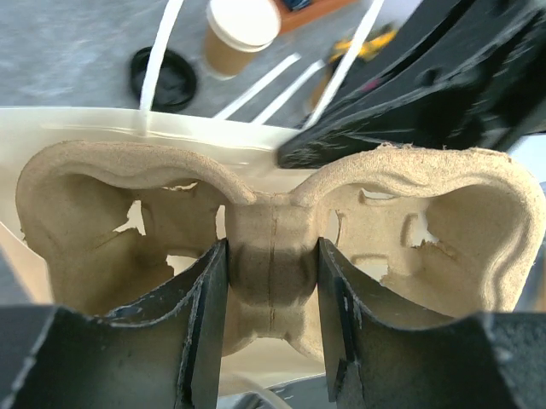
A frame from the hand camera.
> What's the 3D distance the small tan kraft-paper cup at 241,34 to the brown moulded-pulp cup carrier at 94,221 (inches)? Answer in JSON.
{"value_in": 13.4}
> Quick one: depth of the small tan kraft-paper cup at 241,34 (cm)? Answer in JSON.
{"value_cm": 41.4}
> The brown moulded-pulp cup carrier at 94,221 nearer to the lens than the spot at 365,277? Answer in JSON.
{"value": false}
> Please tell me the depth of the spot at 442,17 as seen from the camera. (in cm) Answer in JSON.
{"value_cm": 13.8}
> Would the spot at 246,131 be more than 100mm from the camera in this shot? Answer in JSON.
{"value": true}
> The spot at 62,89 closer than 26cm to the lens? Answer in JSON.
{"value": false}
